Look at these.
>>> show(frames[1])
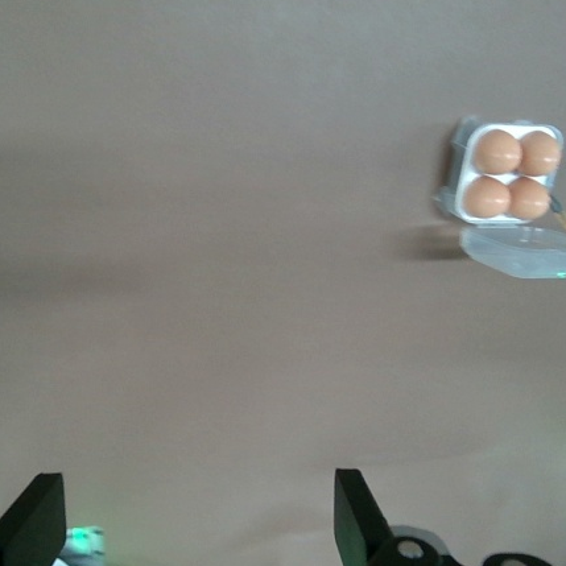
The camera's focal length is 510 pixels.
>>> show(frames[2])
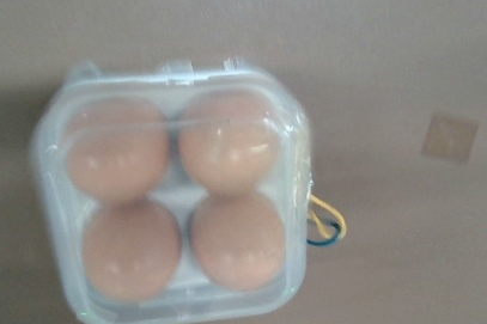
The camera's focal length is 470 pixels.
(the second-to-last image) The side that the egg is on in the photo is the right.
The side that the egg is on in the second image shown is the left.
